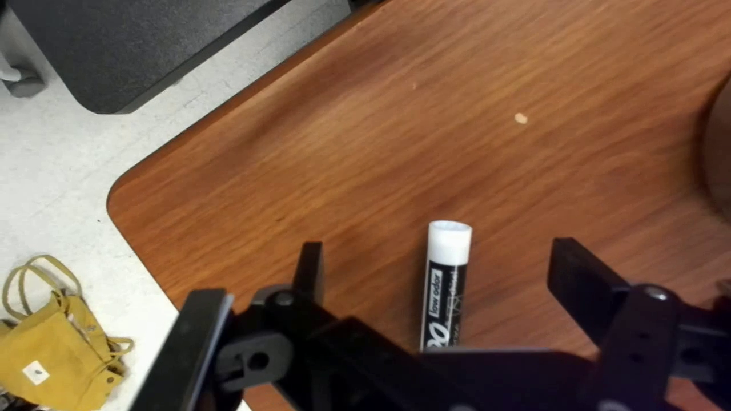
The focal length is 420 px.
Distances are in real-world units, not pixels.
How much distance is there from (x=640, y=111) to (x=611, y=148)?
0.74 inches

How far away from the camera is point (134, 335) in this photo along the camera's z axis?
3.591ft

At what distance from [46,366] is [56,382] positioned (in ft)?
0.16

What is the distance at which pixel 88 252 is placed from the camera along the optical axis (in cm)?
104.3

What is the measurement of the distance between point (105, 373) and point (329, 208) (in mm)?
1174

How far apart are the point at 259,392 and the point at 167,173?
4.69 inches

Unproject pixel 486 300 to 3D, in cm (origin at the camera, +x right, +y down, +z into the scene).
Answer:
(5.7, 4.5, 19.9)

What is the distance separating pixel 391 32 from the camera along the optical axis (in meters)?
0.18

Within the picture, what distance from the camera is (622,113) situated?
6.99 inches

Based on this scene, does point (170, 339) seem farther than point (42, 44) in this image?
No

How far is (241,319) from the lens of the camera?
113mm

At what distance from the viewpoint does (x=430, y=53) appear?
0.583ft

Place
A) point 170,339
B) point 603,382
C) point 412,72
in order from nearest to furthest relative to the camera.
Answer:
point 603,382 → point 170,339 → point 412,72

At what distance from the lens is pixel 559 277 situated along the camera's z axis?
157mm

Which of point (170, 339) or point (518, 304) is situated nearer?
point (170, 339)

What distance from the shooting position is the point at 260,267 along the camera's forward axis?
20.4 cm

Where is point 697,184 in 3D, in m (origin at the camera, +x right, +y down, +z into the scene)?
(0.144, -0.010, 0.182)

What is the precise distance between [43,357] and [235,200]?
1.18 meters

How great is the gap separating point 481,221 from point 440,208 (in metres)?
0.02

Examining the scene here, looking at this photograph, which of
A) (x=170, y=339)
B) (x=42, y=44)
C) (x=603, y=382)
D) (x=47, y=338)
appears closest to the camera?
(x=603, y=382)

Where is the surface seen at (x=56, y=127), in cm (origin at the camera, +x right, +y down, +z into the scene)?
(-72.2, -18.6, 98.0)

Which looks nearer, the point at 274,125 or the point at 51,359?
the point at 274,125

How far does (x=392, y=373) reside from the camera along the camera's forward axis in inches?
3.21
